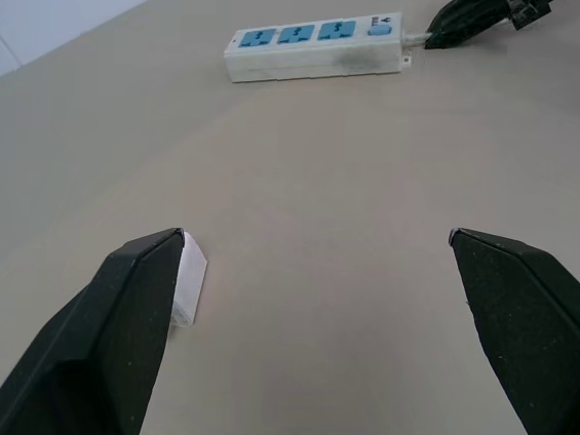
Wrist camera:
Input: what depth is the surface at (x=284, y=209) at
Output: 28.7 centimeters
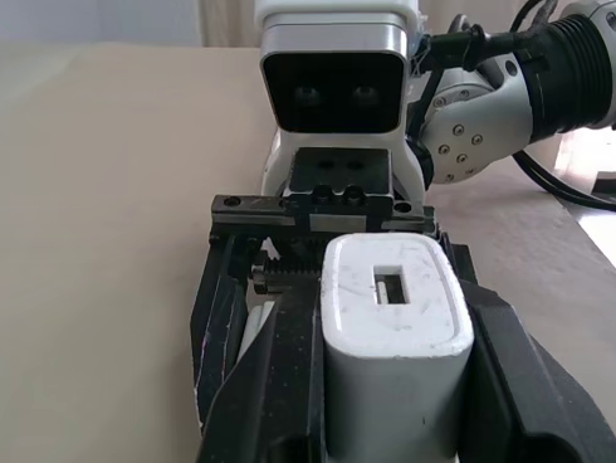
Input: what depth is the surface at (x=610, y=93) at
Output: 23.7 centimeters
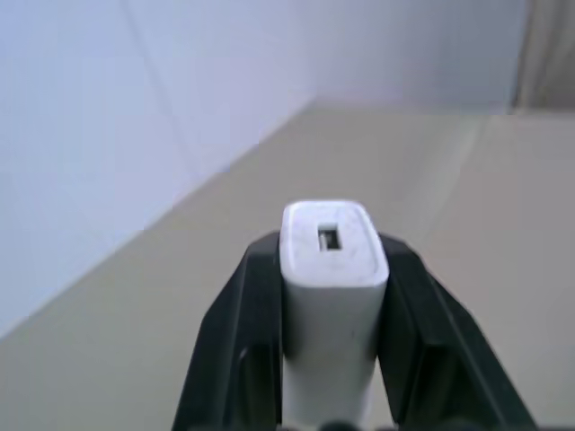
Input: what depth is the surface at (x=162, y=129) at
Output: 55.8 centimeters
